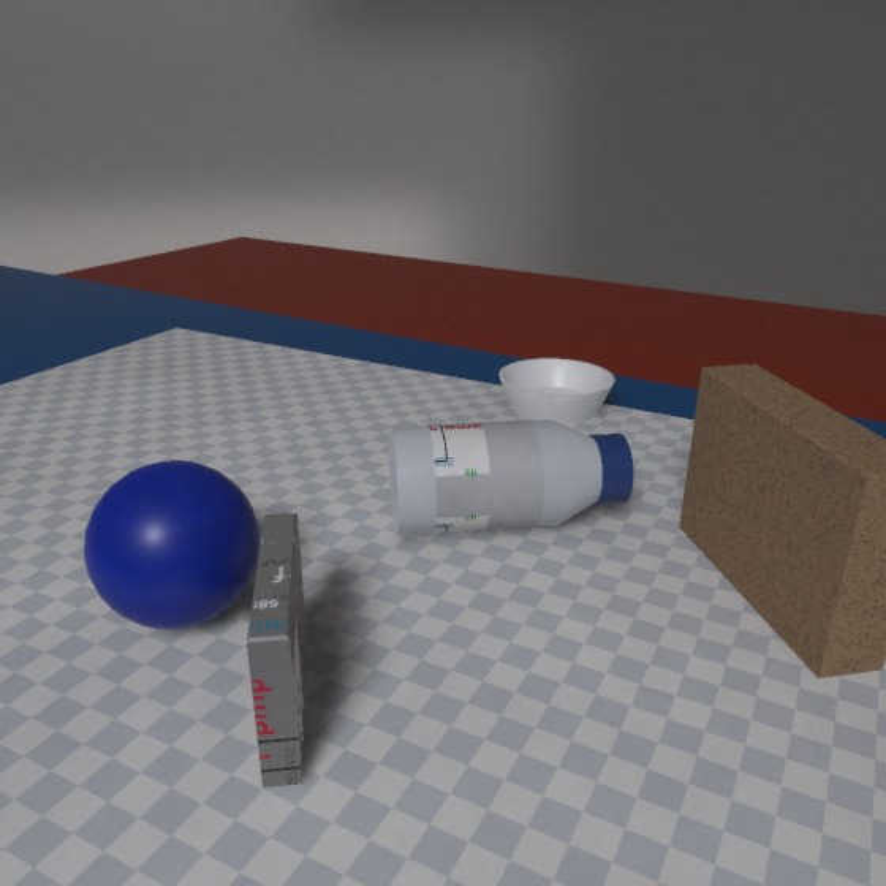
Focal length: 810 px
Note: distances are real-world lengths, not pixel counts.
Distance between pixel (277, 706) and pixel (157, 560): 69 mm
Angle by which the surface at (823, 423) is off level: 0 deg
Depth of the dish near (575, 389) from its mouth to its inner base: 15 mm
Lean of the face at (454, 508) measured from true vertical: 7 deg
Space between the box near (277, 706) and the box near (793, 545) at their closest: 158 mm
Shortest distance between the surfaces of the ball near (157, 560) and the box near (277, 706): 10 mm
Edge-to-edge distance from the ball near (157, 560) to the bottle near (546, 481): 55 mm
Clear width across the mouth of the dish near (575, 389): 62 mm
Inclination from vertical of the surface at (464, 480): 23 deg
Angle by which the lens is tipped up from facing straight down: 66 deg
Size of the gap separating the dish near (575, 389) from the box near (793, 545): 111 mm
